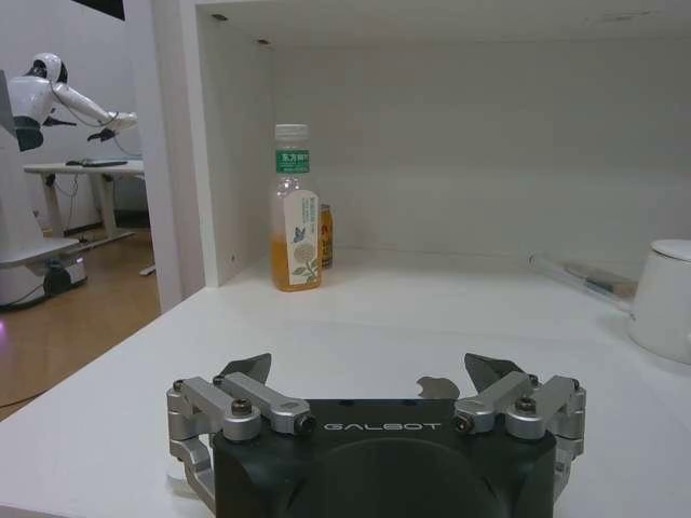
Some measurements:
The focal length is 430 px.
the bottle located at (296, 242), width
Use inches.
It's about 2.3 in across.
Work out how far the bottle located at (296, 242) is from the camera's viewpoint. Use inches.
Close to 20.5 in.
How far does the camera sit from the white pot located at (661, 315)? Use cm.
It's about 38.1 cm away.
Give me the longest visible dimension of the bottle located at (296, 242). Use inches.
Around 8.0 in long.
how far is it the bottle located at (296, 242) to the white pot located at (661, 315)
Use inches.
approx 15.0 in
